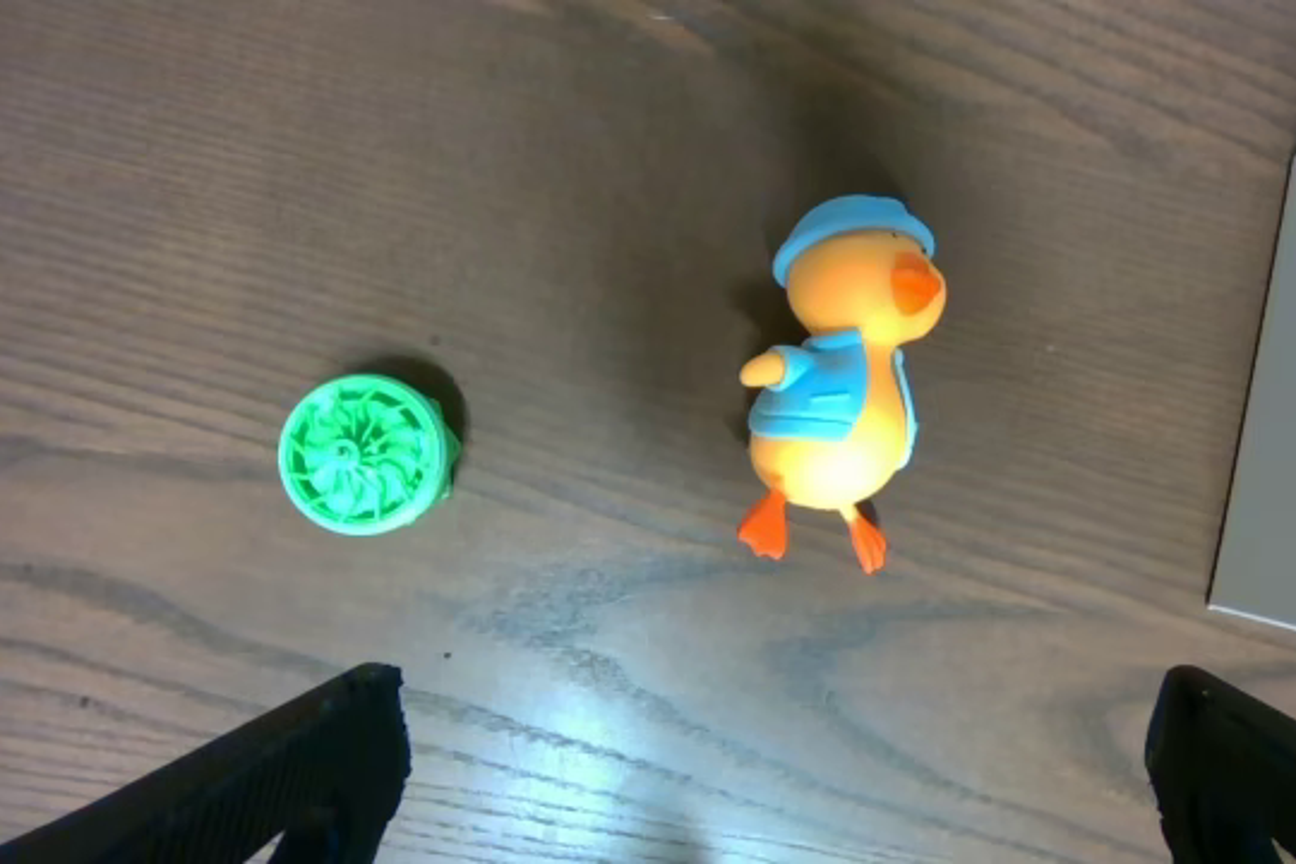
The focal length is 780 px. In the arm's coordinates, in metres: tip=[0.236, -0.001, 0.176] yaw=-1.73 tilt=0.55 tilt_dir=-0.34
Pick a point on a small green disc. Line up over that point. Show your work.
Small green disc: at (368, 442)
Where the gripper would land: (704, 567)
Error right in the image ≈ -0.109 m
Error up in the image ≈ 0.041 m
Image right, in the arm's axes = (cos(yaw), sin(yaw)) = (cos(-1.73), sin(-1.73)) = (-0.159, -0.987)
Image up, in the arm's axes = (-sin(yaw), cos(yaw)) = (0.987, -0.159)
Move = error right × image right + error up × image up = -0.109 × (-0.159, -0.987) + 0.041 × (0.987, -0.159) = (0.058, 0.101) m
Target = tip + move = (0.236, -0.001) + (0.058, 0.101) = (0.294, 0.100) m
Distance to move = √(0.058² + 0.101²) = 0.116 m
Lined up before the move (within 0.02 m)? 0.116 ≥ 0.02, so no
